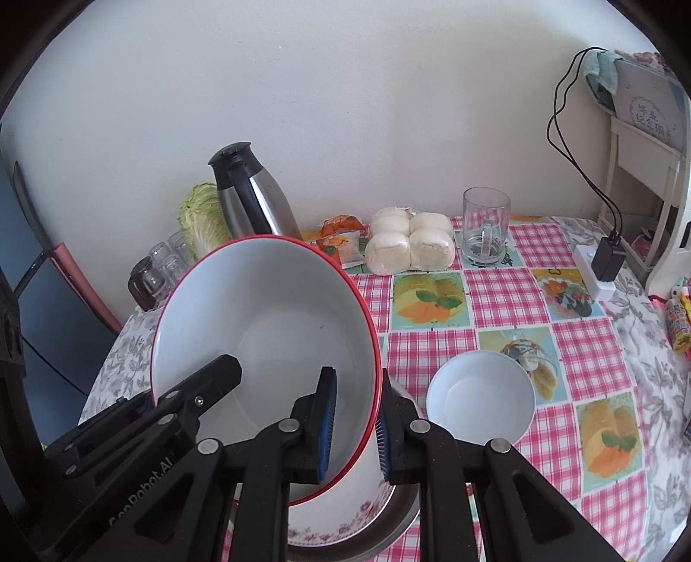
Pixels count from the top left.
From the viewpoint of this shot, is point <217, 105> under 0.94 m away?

yes

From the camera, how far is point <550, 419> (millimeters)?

That's 220 mm.

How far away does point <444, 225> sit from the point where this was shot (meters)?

About 0.400 m from the camera.

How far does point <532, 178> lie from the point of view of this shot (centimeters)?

Its depth is about 43.9 cm.

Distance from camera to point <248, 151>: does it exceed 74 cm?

no

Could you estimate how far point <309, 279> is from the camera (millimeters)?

I'd estimate 127 mm.

